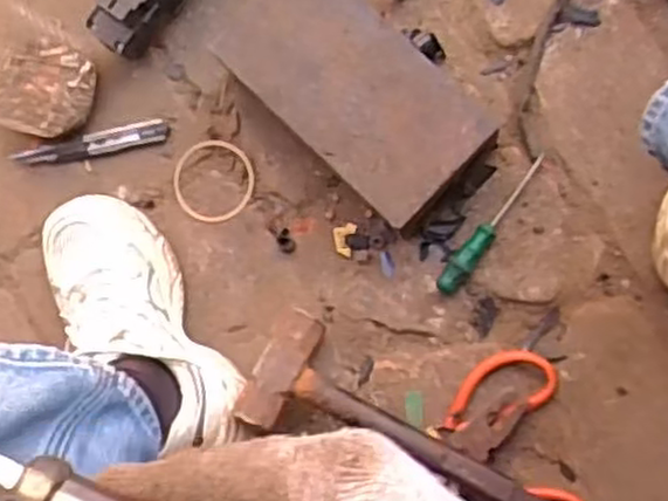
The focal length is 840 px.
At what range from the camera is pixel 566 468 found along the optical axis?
669 mm

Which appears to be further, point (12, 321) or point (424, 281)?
point (12, 321)

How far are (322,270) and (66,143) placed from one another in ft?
0.85

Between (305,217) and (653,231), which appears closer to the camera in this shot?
(653,231)

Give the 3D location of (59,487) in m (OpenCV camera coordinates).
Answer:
(-0.071, 0.061, 0.219)

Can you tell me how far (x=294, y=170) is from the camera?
723 millimetres

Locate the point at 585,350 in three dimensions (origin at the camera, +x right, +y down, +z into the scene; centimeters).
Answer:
(20.2, 8.0, 66.5)

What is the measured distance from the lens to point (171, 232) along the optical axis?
2.453 ft

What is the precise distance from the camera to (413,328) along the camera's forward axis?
69.9 centimetres

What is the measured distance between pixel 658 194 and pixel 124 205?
0.44m

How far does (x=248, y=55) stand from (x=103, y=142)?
169 millimetres

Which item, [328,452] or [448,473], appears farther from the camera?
[448,473]

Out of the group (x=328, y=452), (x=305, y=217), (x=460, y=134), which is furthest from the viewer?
(x=305, y=217)

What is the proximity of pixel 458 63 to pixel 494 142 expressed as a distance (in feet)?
0.26

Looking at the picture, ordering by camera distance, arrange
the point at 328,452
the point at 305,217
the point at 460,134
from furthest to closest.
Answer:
the point at 305,217 > the point at 460,134 > the point at 328,452

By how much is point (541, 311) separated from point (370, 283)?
144 mm

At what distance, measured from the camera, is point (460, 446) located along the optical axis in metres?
0.67

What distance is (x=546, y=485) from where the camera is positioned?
67.1 cm

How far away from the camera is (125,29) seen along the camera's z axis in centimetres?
71.1

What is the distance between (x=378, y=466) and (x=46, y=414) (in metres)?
0.34

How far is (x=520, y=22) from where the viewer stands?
68.8 cm

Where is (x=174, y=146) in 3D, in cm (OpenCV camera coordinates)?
(-14.2, -9.2, 75.0)

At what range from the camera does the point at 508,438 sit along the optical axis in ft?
2.21
